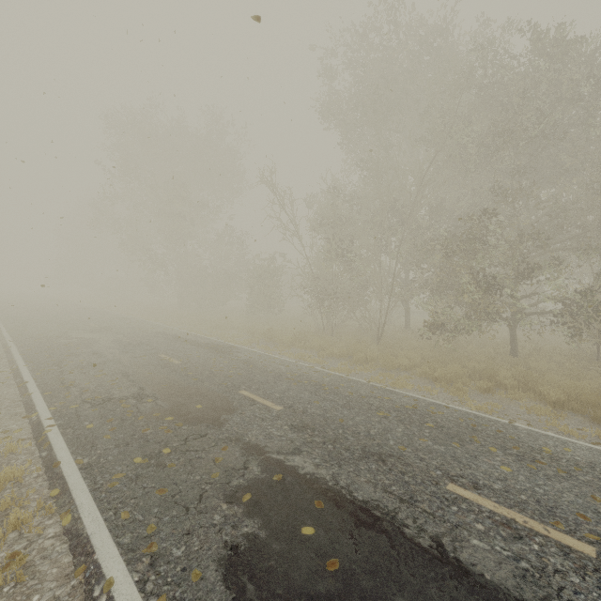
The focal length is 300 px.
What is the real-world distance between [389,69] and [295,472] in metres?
19.3

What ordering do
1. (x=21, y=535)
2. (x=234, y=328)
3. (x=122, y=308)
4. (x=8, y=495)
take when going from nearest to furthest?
(x=21, y=535)
(x=8, y=495)
(x=234, y=328)
(x=122, y=308)

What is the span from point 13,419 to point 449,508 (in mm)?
8199

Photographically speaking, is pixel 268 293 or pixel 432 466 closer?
pixel 432 466

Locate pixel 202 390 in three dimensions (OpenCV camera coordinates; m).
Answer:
(-2.50, 2.28, 7.65)

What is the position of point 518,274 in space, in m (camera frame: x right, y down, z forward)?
(8.07, -0.95, 11.10)

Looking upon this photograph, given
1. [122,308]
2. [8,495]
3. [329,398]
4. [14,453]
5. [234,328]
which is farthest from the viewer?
[122,308]

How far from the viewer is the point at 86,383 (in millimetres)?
7914

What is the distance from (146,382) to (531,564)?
823 centimetres

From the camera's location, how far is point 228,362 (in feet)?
34.5

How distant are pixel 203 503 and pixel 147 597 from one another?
3.66ft

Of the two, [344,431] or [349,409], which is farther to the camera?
[349,409]

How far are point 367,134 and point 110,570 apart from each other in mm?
22706

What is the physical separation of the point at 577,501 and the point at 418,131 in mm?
20087

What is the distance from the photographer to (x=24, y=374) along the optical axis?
870 cm

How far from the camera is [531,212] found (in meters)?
13.6

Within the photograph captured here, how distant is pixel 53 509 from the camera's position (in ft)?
12.3

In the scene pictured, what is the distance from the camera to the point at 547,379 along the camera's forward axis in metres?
9.86

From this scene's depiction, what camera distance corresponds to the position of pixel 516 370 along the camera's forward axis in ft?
33.1

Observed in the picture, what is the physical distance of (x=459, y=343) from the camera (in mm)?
16141

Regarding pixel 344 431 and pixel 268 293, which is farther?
pixel 268 293

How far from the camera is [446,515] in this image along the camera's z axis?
3.71m

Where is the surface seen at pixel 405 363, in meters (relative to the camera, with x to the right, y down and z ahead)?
(3.91, 2.37, 11.23)
